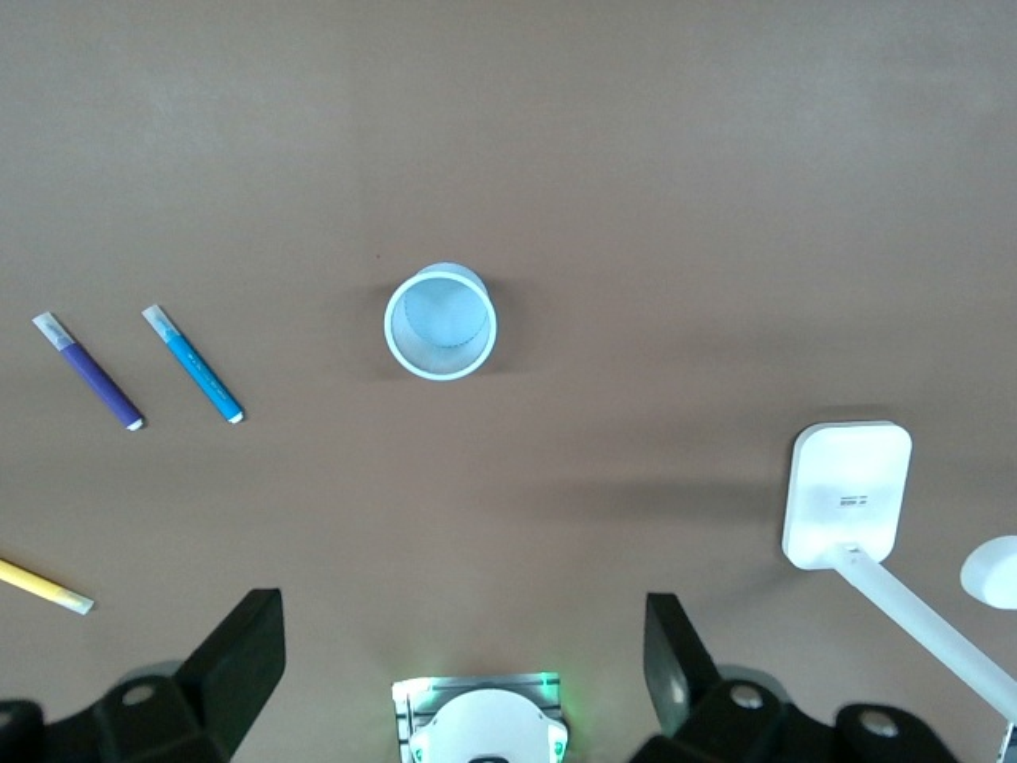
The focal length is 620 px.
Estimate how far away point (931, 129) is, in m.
0.559
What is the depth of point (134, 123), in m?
0.531
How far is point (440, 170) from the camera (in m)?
0.553
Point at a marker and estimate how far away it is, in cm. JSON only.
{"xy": [54, 333], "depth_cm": 57.2}
